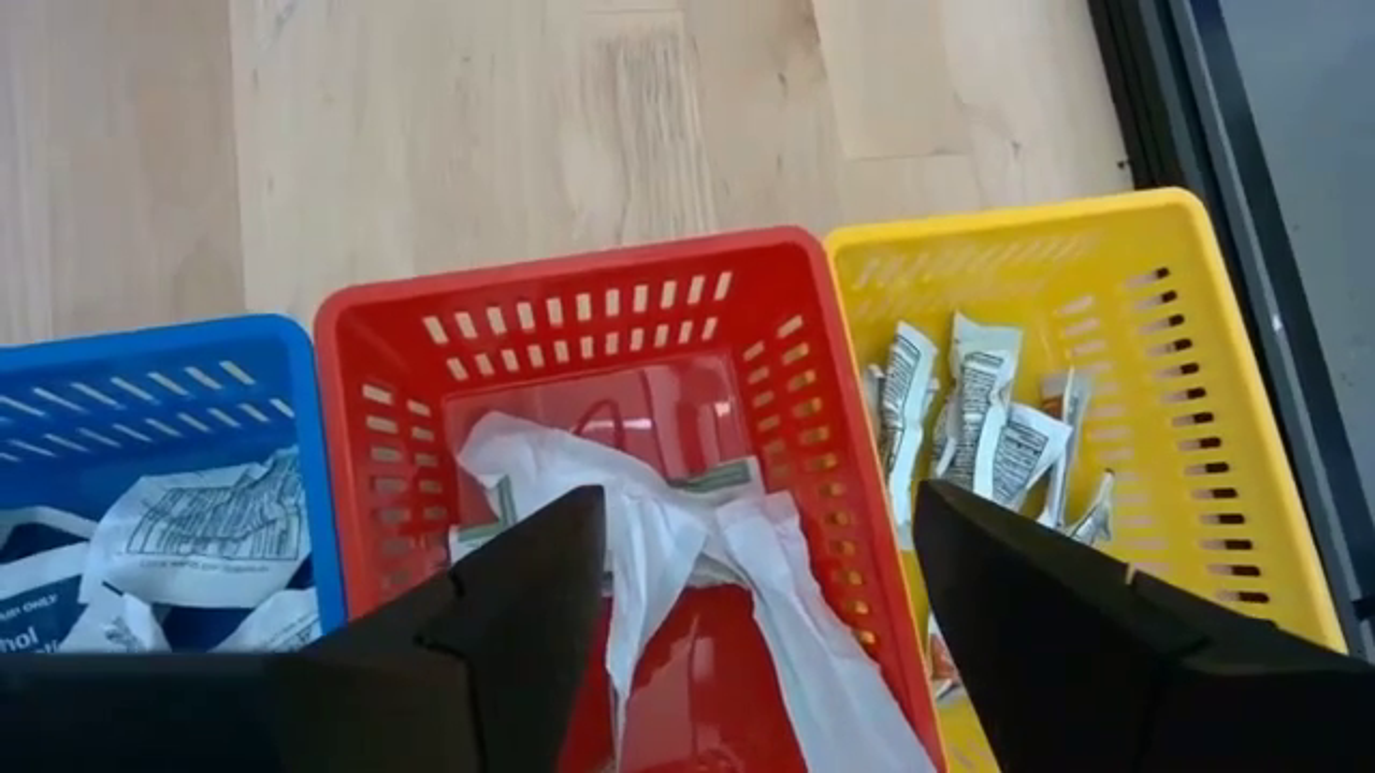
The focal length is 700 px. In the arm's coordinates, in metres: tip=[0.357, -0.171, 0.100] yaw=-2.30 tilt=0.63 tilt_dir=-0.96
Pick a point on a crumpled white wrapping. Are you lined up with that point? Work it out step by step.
Crumpled white wrapping: at (647, 540)
Spot straight below the gripper: (681, 534)
Error right in the picture ~ -0.009 m
Error up in the picture ~ -0.002 m
Picture right, in the arm's axes = (cos(yaw), sin(yaw)) = (cos(-2.30), sin(-2.30)) = (-0.666, -0.746)
Picture up, in the arm's axes = (-sin(yaw), cos(yaw)) = (0.746, -0.666)
Move = error right * picture right + error up * picture up = -0.009 * (-0.666, -0.746) + (-0.002) * (0.746, -0.666) = (0.005, 0.008) m
New position = tip + move = (0.357, -0.171) + (0.005, 0.008) = (0.362, -0.163) m
Length of the move = sqrt(0.005**2 + 0.008**2) = 0.009 m
Lined up (within 0.02 m)? 0.009 < 0.02, so yes
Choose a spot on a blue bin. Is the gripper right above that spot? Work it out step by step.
Blue bin: at (129, 387)
Spot straight below the gripper: (681, 534)
Error right in the picture ~ -0.124 m
Error up in the picture ~ 0.028 m
Picture right, in the arm's axes = (cos(yaw), sin(yaw)) = (cos(-2.30), sin(-2.30)) = (-0.666, -0.746)
Picture up, in the arm's axes = (-sin(yaw), cos(yaw)) = (0.746, -0.666)
Move = error right * picture right + error up * picture up = -0.124 * (-0.666, -0.746) + 0.028 * (0.746, -0.666) = (0.103, 0.074) m
New position = tip + move = (0.357, -0.171) + (0.103, 0.074) = (0.460, -0.097) m
Length of the move = sqrt(0.103**2 + 0.074**2) = 0.127 m
Lined up (within 0.02 m)? 0.127 >= 0.02, so no
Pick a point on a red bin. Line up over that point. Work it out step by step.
Red bin: at (570, 323)
Spot straight below the gripper: (681, 534)
Error right in the picture ~ -0.032 m
Error up in the picture ~ 0.051 m
Picture right, in the arm's axes = (cos(yaw), sin(yaw)) = (cos(-2.30), sin(-2.30)) = (-0.666, -0.746)
Picture up, in the arm's axes = (-sin(yaw), cos(yaw)) = (0.746, -0.666)
Move = error right * picture right + error up * picture up = -0.032 * (-0.666, -0.746) + 0.051 * (0.746, -0.666) = (0.059, -0.010) m
New position = tip + move = (0.357, -0.171) + (0.059, -0.010) = (0.416, -0.181) m
Length of the move = sqrt(0.059**2 + (-0.010)**2) = 0.060 m
Already lined up (within 0.02 m)? 0.060 >= 0.02, so no
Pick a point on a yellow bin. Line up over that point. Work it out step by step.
Yellow bin: at (1075, 282)
Spot straight below the gripper: (681, 534)
Error right in the picture ~ 0.121 m
Error up in the picture ~ 0.077 m
Picture right, in the arm's axes = (cos(yaw), sin(yaw)) = (cos(-2.30), sin(-2.30)) = (-0.666, -0.746)
Picture up, in the arm's axes = (-sin(yaw), cos(yaw)) = (0.746, -0.666)
Move = error right * picture right + error up * picture up = 0.121 * (-0.666, -0.746) + 0.077 * (0.746, -0.666) = (-0.023, -0.142) m
New position = tip + move = (0.357, -0.171) + (-0.023, -0.142) = (0.334, -0.313) m
Length of the move = sqrt((-0.023)**2 + (-0.142)**2) = 0.144 m
Already lined up (within 0.02 m)? 0.144 >= 0.02, so no
